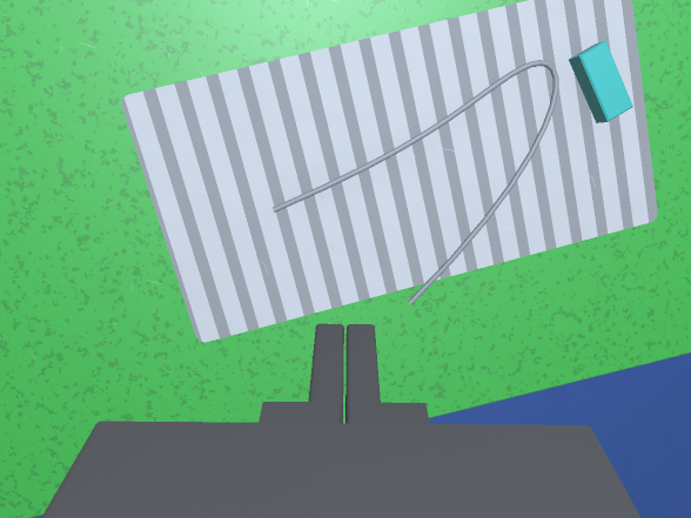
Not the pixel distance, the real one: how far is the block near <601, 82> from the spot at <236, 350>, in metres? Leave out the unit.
0.362
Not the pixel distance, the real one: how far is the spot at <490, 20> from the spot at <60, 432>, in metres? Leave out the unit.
0.479
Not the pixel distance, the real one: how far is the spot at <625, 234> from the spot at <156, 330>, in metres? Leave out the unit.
0.406
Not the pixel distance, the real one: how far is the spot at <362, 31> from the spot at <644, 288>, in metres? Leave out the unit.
0.331
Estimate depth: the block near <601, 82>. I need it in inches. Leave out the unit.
16.9
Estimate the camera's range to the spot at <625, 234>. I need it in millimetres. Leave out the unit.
477
